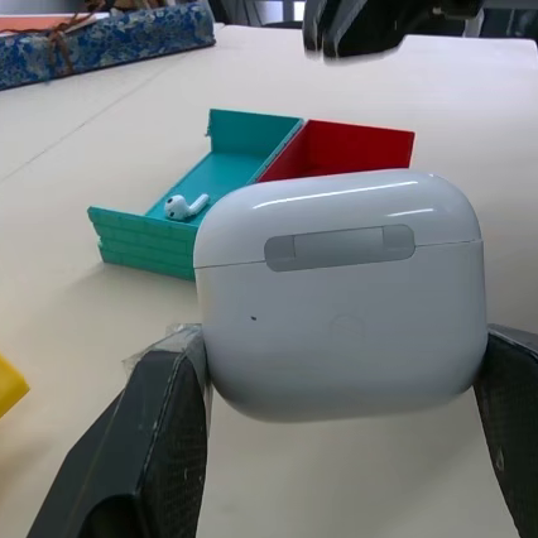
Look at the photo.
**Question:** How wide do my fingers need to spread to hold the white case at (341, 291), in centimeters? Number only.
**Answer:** 5.1

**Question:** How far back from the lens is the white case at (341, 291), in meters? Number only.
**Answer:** 0.086

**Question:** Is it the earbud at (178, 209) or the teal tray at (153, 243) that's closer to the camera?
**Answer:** teal tray

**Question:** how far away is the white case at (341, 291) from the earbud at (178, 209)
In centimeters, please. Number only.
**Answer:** 23.4

